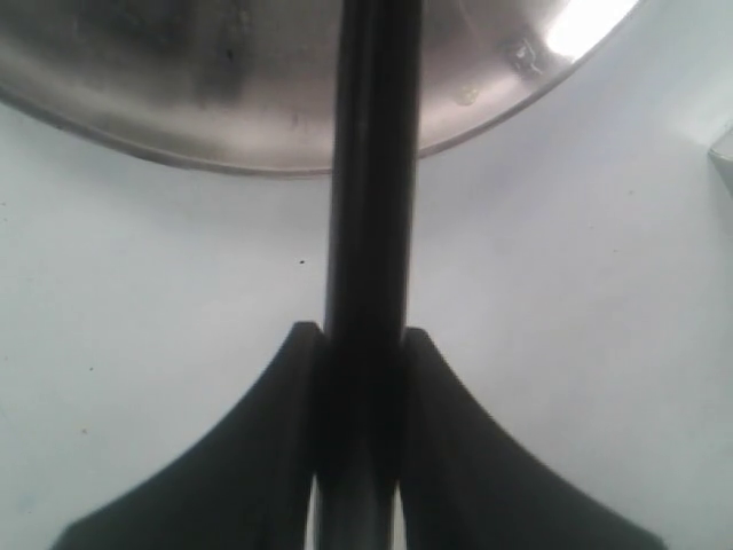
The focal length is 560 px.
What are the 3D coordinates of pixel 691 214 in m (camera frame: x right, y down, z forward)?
(0.147, -0.016, 0.257)

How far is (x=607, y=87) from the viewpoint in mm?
219

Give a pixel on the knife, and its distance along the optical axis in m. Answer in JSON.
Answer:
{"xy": [372, 172], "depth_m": 0.106}

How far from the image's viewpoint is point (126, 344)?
197 millimetres

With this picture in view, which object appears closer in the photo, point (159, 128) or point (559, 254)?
point (159, 128)

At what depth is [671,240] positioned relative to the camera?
25.9 cm

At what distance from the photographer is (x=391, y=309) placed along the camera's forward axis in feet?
0.35

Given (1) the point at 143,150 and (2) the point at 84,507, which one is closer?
(1) the point at 143,150

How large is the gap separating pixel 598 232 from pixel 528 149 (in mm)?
55

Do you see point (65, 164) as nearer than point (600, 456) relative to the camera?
Yes

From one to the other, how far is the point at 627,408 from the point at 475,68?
0.20m

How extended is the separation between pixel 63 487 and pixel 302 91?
0.17 metres

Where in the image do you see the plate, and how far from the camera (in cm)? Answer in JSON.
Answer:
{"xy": [173, 69], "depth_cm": 15.8}

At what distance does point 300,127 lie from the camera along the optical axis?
0.17m

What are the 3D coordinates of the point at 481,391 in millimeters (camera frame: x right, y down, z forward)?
(53, 64, 257)

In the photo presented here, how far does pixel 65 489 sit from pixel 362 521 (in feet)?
0.51

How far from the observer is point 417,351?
0.11 m

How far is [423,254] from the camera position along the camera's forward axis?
220mm

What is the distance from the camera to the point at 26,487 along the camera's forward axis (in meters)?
0.21
